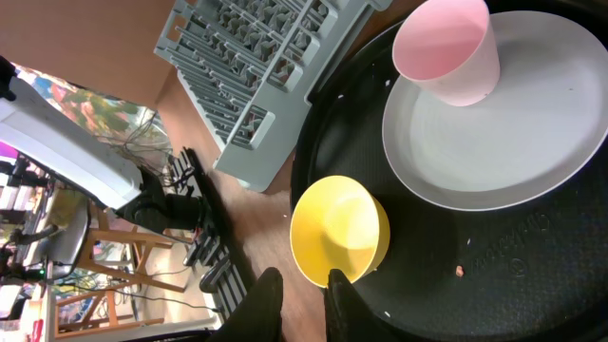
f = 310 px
Say whether the point at column 440, row 114 sits closer to the lens than the point at column 142, row 146 does. Write 1 for yes and 0 for no.
=> 1
Estimate how far from the lens the point at column 188, row 286 is. (in cm) Digits only.
=> 203.1
Am I right that the point at column 147, row 248 is closer to the camera than the point at column 139, row 170, or not? Write 1 for yes and 0 for no.
=> 0
Estimate the true distance between the point at column 310, row 298 and the point at column 147, row 248. (in cm) Digits only.
=> 172.8
